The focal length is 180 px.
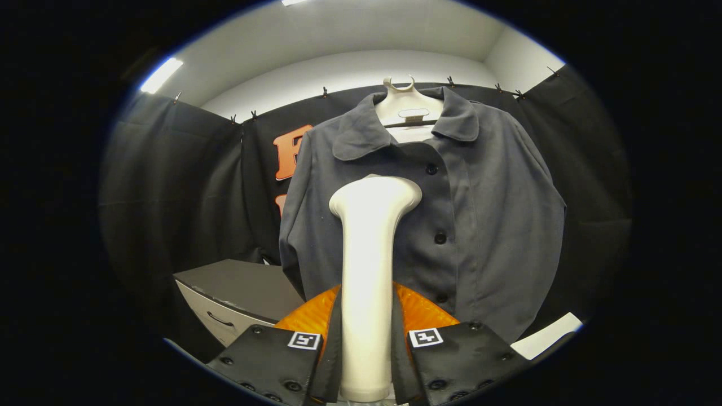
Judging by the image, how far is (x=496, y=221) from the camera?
19.3cm

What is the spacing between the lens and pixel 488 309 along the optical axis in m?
0.170

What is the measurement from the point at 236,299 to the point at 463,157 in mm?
535

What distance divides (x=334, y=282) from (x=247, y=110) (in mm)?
1716

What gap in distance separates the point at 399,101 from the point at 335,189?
0.738ft

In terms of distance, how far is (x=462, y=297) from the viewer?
0.183 metres

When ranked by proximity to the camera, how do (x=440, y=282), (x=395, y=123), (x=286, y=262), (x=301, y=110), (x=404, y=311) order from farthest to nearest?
(x=301, y=110) > (x=395, y=123) > (x=286, y=262) > (x=440, y=282) > (x=404, y=311)

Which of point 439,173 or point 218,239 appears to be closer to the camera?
point 439,173

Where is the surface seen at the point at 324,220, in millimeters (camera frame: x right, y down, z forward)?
(-54, 23, 229)

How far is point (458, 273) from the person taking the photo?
0.187 metres

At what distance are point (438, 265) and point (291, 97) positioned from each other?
1484 millimetres

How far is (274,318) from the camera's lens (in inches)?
9.13

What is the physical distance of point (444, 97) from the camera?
0.235m

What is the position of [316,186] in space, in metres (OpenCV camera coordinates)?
(-0.067, -0.028, 0.238)

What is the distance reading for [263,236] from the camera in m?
1.049

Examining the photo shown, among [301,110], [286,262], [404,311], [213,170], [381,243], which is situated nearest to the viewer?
[404,311]

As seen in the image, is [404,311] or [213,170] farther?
[213,170]

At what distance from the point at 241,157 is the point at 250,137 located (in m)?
0.174

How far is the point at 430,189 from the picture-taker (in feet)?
0.682

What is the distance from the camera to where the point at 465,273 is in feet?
0.615

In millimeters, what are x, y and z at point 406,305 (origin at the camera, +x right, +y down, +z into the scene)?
(27, 75, 99)

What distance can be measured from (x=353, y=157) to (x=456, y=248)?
0.606ft

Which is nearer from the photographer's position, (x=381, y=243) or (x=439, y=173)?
(x=381, y=243)
